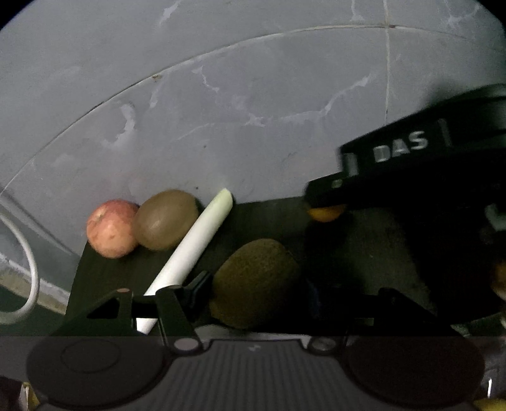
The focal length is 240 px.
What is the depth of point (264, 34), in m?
0.098
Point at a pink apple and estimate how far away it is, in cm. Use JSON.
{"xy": [111, 229], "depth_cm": 19.8}
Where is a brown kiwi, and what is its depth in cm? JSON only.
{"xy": [253, 281], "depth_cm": 12.8}
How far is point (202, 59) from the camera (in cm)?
11.2
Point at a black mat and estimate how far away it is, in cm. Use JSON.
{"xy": [104, 269], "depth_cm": 23.2}
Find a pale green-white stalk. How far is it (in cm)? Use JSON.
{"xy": [196, 250], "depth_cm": 19.0}
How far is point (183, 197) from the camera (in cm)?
20.3
